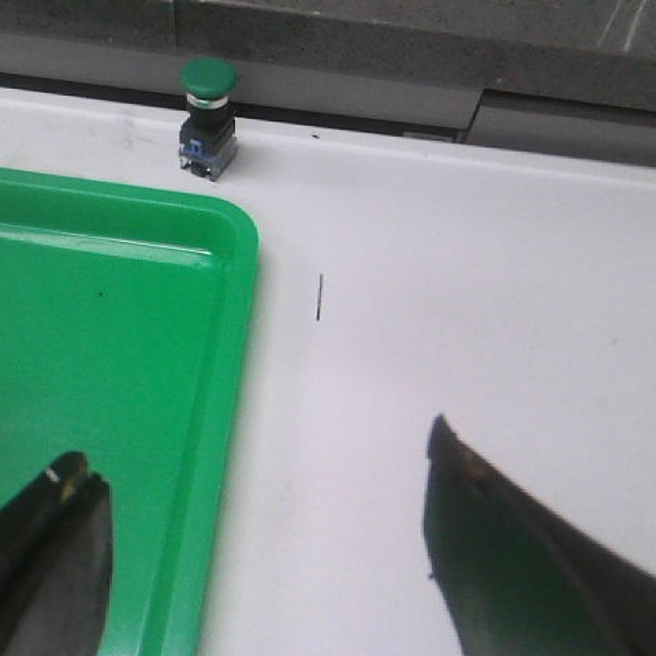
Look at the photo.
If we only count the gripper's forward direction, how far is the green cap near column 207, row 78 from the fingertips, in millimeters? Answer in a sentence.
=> Counting only the direction the gripper points, the green cap near column 207, row 78 is ahead of the jaw tips by 366 mm.
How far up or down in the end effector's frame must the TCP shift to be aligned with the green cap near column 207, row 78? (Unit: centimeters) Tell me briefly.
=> Go 5.9 cm up.
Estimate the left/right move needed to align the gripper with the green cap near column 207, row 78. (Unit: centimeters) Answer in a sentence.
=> Seen from the wrist camera, the green cap near column 207, row 78 is offset from the fingertips by 3.4 cm to the left.
